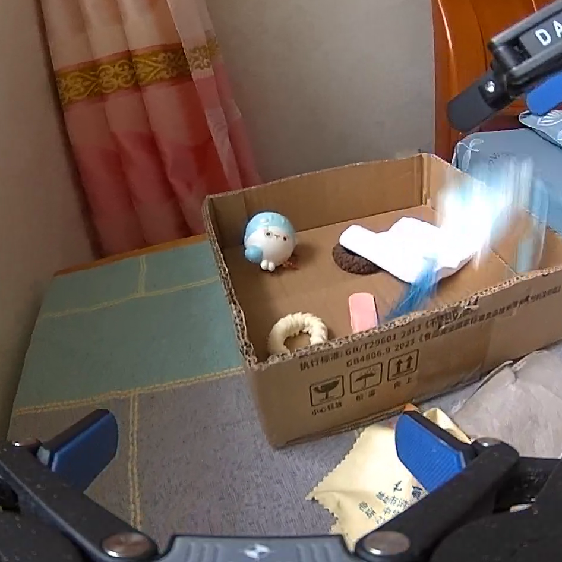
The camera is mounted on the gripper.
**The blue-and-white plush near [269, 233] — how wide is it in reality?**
1.9 in

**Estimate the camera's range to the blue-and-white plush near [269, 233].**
14.9 in

